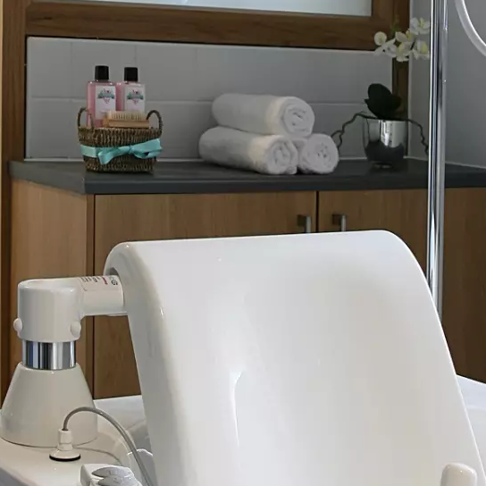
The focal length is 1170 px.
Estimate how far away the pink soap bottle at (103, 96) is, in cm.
257.4
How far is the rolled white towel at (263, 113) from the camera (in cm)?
265.0
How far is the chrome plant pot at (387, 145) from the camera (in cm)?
282.8
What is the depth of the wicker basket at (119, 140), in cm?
252.7
